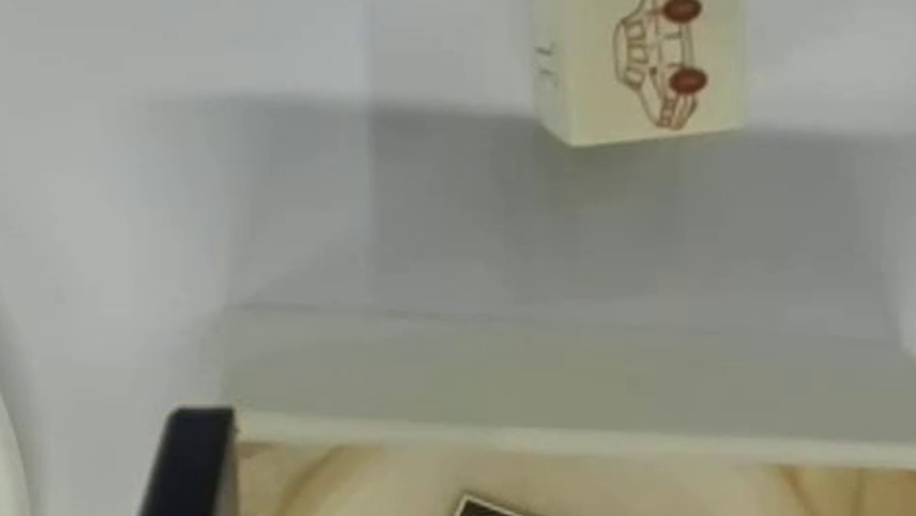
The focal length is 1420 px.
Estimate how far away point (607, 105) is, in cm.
23.7
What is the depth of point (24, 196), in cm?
25.5
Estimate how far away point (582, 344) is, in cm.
25.5
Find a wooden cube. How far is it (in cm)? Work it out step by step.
Position in the image: (634, 8)
Opposite edges: (534, 55), (744, 36)
Size in pixels = sqrt((744 - 534)**2 + (55 - 36)**2) = 211 px
True size ~ 3.5 cm
Depth = focal length * true size / size in pixels = 1420 * 3.5 / 211 = 23.6 cm
